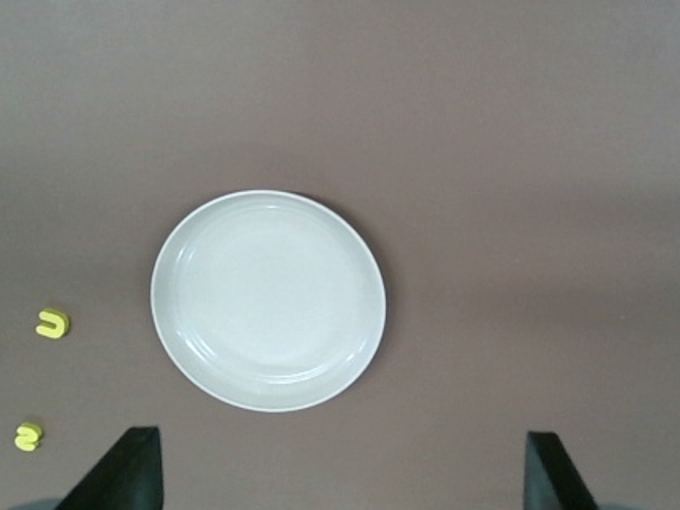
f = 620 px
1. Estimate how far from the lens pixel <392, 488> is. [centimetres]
Pixel <392, 488> sits about 60.0 cm away.
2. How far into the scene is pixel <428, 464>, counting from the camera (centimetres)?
Pixel <428, 464> sits about 58.8 cm away.
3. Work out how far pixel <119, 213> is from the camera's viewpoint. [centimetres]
Approximately 54.8 cm.
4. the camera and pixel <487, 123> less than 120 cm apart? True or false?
True
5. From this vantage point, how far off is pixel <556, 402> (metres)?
I'd estimate 0.557 m.
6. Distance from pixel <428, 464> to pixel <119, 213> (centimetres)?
I'd say 36.1 cm.
